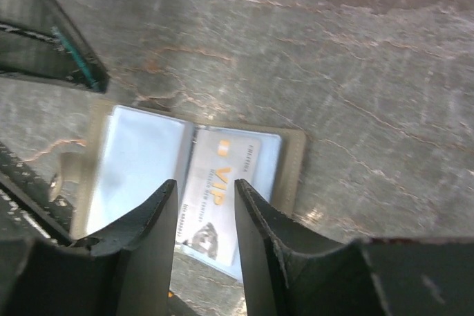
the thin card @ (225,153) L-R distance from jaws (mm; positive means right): 14
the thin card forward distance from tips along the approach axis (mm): 59
